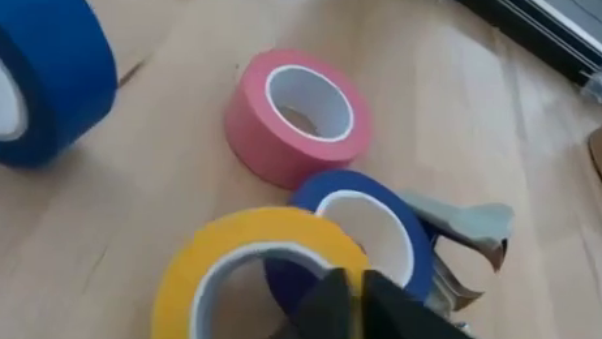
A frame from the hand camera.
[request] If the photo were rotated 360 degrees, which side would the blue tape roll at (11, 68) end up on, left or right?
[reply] left
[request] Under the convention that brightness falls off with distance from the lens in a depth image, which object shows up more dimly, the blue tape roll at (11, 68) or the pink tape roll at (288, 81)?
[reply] the pink tape roll
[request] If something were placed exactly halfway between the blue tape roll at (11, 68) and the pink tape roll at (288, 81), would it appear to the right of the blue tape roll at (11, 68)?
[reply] yes
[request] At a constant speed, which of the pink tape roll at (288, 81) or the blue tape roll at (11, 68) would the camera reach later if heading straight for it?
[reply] the pink tape roll
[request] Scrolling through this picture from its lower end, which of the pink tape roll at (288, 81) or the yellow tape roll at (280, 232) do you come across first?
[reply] the yellow tape roll
